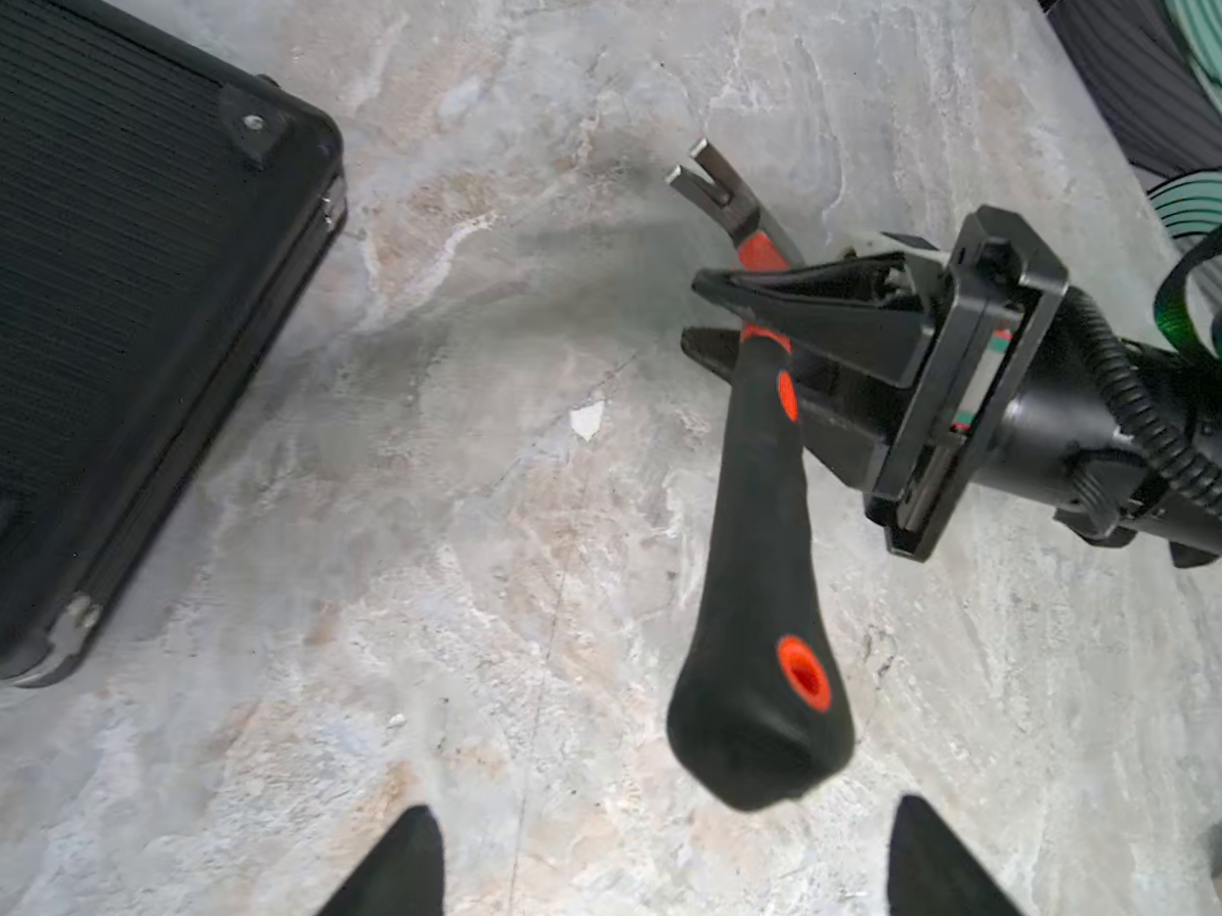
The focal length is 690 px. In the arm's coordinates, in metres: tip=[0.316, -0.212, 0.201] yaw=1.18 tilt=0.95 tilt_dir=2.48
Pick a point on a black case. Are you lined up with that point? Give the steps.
Black case: at (19, 212)
Spot straight below the gripper: (487, 793)
Offset right in the picture ≈ -0.176 m
Offset up in the picture ≈ 0.163 m
Picture right, in the arm's axes = (cos(yaw), sin(yaw)) = (cos(1.18), sin(1.18)) = (0.381, 0.925)
Picture up, in the arm's axes = (-sin(yaw), cos(yaw)) = (-0.925, 0.381)
Move = offset right * picture right + offset up * picture up = -0.176 * (0.381, 0.925) + 0.163 * (-0.925, 0.381) = (-0.218, -0.101) m
Goal = tip + move = (0.316, -0.212) + (-0.218, -0.101) = (0.098, -0.313) m
Distance to move = sqrt((-0.218)^2 + (-0.101)^2) = 0.240 m
Lined up (within 0.02 m)? 0.240 >= 0.02, so no
